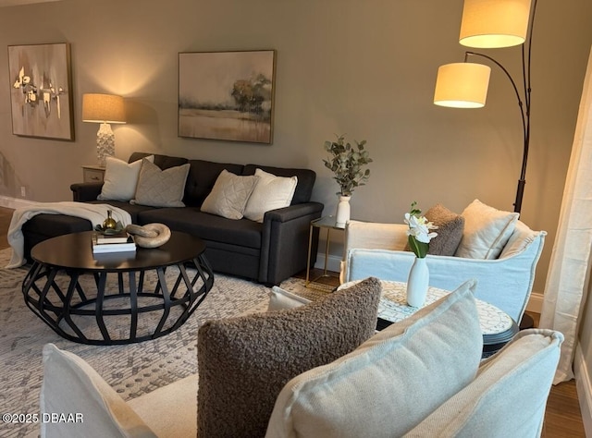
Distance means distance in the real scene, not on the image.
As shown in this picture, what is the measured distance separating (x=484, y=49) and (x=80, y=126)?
4569 mm

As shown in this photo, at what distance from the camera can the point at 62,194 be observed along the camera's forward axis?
5.55 metres

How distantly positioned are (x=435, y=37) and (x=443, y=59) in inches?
7.4

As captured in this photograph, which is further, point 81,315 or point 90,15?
point 90,15

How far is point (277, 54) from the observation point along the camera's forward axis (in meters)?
3.97

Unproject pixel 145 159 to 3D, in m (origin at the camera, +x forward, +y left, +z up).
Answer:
(4.31, 1.52, 0.60)

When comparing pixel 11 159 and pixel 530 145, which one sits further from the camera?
pixel 11 159

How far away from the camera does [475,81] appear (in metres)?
2.36

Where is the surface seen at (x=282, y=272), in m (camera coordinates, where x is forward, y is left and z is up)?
(3.43, 0.11, -0.43)

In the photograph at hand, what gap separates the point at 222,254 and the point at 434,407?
2.92 m

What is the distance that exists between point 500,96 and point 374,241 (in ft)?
4.99

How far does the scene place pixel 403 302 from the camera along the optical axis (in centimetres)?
180

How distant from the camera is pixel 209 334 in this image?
68 centimetres

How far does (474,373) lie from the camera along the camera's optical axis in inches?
31.8

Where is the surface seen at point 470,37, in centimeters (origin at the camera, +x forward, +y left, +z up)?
(206, -84, 88)

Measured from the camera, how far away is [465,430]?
0.58 m

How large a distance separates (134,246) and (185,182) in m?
1.80

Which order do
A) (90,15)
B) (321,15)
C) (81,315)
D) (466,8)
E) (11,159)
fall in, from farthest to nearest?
1. (11,159)
2. (90,15)
3. (321,15)
4. (81,315)
5. (466,8)

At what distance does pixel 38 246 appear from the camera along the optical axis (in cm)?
250

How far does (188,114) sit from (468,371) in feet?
13.9

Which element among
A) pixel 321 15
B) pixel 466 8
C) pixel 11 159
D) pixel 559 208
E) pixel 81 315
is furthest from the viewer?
pixel 11 159

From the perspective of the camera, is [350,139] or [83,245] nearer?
[83,245]

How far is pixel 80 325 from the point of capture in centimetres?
259
